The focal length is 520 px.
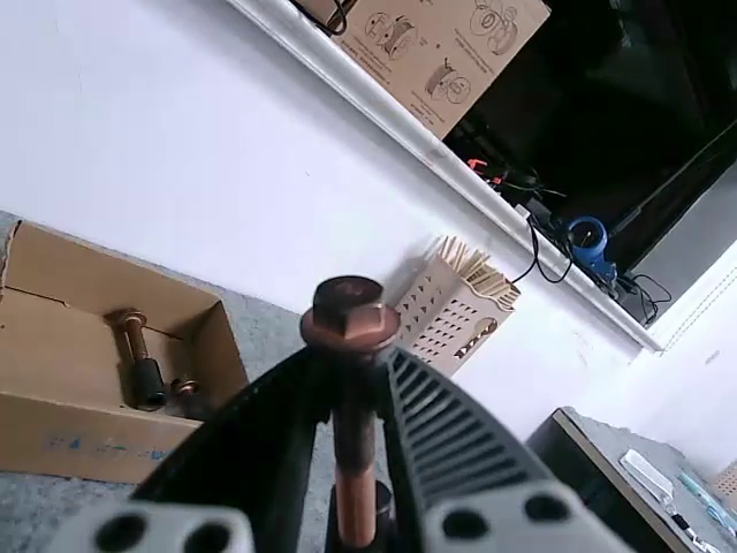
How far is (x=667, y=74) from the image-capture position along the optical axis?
1482 millimetres

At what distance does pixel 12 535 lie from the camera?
23.2cm

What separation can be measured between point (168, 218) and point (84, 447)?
0.993 ft

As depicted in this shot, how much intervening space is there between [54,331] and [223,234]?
237 millimetres

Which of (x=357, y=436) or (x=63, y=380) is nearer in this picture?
(x=357, y=436)

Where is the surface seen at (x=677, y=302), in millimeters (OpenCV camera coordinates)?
(789, 68, 1333)

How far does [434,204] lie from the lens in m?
0.724

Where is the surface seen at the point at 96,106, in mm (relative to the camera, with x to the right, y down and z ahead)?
(-234, -145, 447)

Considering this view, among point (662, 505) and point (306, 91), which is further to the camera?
point (662, 505)

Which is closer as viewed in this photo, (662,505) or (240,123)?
(240,123)

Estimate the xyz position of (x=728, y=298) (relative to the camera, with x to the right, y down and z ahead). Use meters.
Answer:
(0.960, 0.062, 1.391)

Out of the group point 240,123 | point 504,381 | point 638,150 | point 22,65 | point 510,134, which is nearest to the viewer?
point 22,65

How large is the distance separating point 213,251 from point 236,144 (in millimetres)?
123

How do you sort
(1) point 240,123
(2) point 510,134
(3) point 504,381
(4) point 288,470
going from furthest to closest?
(2) point 510,134, (3) point 504,381, (1) point 240,123, (4) point 288,470

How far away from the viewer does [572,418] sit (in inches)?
52.53

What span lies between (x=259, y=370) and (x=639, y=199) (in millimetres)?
1254

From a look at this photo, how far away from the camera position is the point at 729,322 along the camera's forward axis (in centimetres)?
145.9

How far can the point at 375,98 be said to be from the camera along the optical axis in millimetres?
571

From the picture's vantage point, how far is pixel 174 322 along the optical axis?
1.465 ft

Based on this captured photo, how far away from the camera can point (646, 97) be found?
1.483m

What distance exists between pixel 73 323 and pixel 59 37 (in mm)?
227

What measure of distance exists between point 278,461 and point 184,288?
0.364 m

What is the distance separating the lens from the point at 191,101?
1.601 feet
